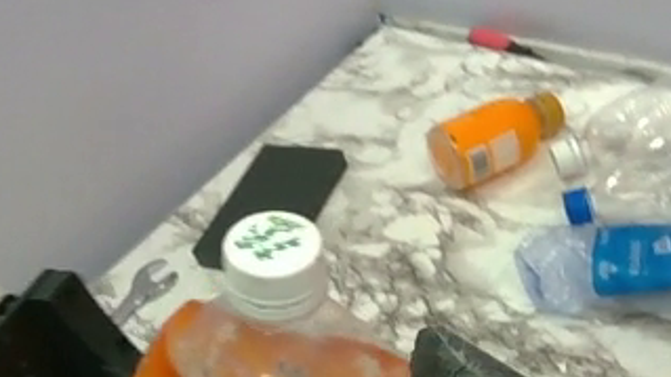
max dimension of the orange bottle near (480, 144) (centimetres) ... 12.2
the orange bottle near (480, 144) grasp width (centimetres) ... 6.1
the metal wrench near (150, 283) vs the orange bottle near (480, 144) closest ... orange bottle
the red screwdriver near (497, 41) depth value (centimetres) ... 90.4
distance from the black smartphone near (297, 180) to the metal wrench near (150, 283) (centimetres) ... 18.6
